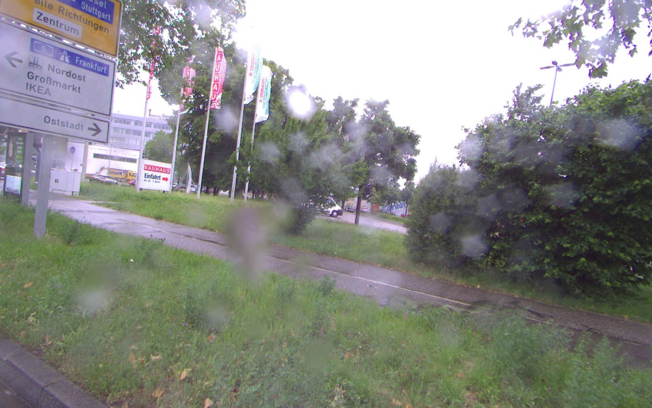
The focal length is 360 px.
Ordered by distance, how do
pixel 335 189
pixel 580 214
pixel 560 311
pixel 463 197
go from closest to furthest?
pixel 560 311 < pixel 580 214 < pixel 463 197 < pixel 335 189

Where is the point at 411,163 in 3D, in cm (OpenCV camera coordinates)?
(497, -228, 2114)

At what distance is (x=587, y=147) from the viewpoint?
26.3 feet

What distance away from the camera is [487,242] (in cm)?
913

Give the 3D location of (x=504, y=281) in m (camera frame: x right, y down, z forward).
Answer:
(4.30, 1.81, 8.71)

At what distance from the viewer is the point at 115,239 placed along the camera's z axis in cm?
771

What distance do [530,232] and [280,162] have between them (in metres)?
8.04

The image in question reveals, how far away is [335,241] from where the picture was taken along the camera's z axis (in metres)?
12.1

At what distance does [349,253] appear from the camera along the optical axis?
1038 cm

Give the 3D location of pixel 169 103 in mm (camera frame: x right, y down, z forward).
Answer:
(-3418, -2114, 7872)

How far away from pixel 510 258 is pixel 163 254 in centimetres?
812

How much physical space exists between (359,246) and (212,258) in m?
6.28

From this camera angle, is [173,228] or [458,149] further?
[173,228]

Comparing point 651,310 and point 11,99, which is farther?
point 651,310

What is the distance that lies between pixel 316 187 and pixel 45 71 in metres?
8.41

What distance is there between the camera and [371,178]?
18083 mm

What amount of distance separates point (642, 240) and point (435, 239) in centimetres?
421

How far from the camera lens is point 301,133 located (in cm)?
1247

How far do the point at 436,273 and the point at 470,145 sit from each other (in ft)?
11.6

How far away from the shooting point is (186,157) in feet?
168

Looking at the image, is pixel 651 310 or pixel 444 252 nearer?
pixel 651 310

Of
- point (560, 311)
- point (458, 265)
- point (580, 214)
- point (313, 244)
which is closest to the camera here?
point (560, 311)

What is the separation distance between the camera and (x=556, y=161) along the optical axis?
8.49m
